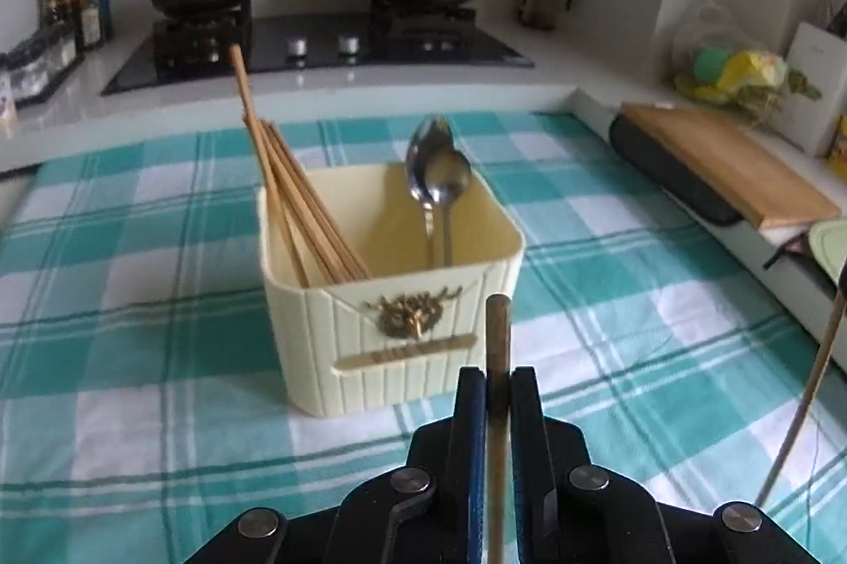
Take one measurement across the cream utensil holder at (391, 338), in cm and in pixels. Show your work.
True size ≈ 15.2 cm
Opposite edges: (267, 303), (521, 257)
Apparent size = √((521 - 267)² + (303 - 257)²) = 258 px
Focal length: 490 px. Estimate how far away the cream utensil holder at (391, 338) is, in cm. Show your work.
Distance = focal length · true size / apparent size = 490 · 15.2 / 258 = 28.9 cm
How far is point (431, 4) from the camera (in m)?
0.816
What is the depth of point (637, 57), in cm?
95.8
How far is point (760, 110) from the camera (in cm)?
82.3
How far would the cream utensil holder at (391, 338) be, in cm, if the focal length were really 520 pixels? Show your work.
Distance = focal length · true size / apparent size = 520 · 15.2 / 258 = 30.6 cm
